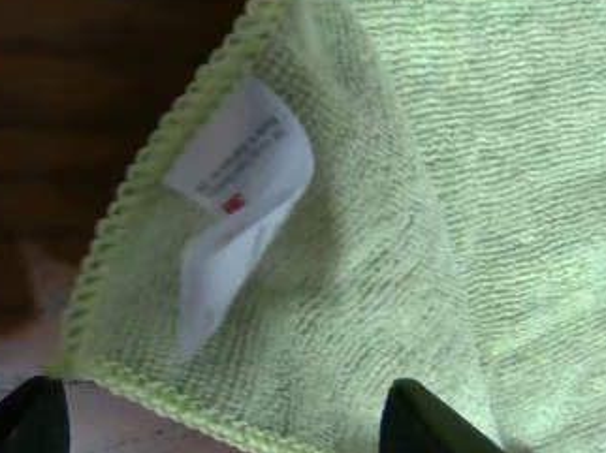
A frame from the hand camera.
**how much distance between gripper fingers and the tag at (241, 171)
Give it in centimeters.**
about 3.7 cm

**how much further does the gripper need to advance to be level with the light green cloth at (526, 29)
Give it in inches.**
about 3.1 in

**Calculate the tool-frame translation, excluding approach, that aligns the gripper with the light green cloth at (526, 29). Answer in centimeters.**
7.5 cm right and 4.3 cm up

